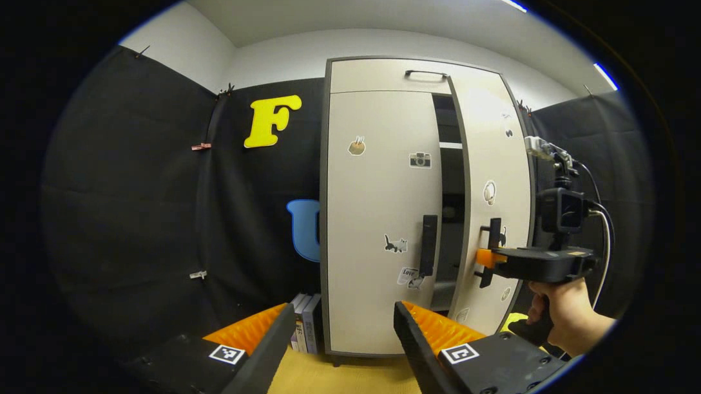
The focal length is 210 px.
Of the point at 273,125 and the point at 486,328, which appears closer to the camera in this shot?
the point at 486,328

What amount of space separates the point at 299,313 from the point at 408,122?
2.255 feet

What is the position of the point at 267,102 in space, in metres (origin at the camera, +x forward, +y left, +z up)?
(0.905, 0.421, 0.554)

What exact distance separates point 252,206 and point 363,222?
64.4cm

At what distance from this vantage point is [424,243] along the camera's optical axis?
396 millimetres

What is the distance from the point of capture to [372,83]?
467 millimetres

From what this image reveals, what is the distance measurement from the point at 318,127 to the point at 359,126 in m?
0.497

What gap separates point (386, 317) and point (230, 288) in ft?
2.755

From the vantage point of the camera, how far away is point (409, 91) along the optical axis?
451mm

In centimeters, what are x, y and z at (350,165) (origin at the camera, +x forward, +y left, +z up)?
(45.8, 0.1, 8.0)

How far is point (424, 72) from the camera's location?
44.0 cm

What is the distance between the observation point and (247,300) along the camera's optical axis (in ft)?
2.881

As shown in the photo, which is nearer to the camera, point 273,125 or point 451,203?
point 451,203

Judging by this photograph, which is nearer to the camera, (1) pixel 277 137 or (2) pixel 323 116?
(2) pixel 323 116

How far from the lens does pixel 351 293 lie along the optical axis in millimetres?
454

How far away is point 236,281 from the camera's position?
0.865m

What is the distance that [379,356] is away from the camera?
45.0 centimetres

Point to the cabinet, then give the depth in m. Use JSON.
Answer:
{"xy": [378, 233], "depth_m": 0.446}
